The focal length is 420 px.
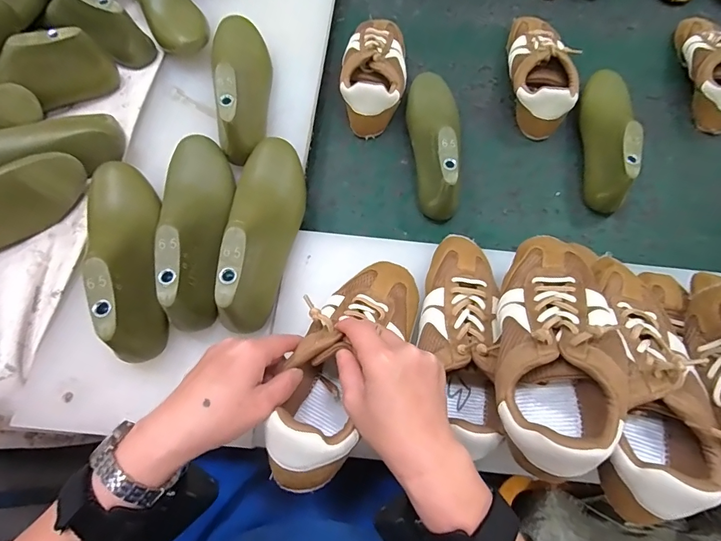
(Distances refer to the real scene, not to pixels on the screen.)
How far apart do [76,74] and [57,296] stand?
0.951 feet

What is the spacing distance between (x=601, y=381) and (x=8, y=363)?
0.544 m

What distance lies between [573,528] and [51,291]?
25.10 inches

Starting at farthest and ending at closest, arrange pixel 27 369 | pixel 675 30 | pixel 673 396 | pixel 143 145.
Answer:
pixel 675 30
pixel 143 145
pixel 27 369
pixel 673 396

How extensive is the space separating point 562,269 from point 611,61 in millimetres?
521

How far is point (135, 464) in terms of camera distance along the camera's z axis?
10.27 inches

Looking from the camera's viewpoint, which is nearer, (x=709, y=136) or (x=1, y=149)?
(x=1, y=149)

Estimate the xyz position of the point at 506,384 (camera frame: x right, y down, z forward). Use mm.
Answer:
(118, 92, 334)

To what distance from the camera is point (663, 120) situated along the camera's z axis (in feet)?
2.137

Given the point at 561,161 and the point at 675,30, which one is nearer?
the point at 561,161

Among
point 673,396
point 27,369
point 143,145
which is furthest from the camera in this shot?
point 143,145

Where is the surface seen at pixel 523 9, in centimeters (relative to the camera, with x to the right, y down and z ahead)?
(29.1, -46.5, 74.1)

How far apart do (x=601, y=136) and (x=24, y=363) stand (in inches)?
28.94

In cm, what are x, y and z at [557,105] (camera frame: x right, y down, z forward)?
(27.4, -23.1, 57.9)

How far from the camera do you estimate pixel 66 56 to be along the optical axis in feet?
1.685

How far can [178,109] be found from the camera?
1.897 ft

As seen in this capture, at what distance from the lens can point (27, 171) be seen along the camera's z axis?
17.63 inches

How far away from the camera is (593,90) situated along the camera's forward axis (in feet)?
2.011

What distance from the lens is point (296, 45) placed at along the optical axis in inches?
24.37

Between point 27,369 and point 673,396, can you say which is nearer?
point 673,396

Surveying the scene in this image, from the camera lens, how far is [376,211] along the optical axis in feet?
1.877

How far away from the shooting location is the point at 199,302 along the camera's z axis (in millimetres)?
426

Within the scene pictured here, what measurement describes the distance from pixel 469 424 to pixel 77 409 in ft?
1.274
